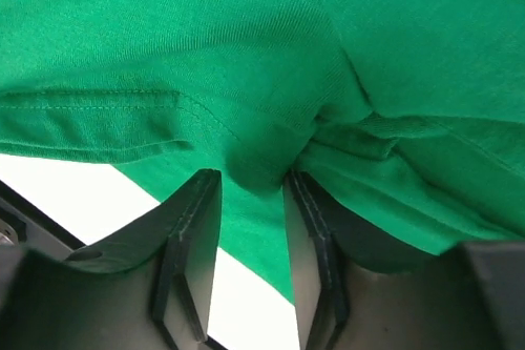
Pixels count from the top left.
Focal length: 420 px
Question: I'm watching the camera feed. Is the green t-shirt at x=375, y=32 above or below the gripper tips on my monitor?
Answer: above

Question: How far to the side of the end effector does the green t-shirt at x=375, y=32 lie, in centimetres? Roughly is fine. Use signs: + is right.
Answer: +3

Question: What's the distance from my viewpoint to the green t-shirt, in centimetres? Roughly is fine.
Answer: 10

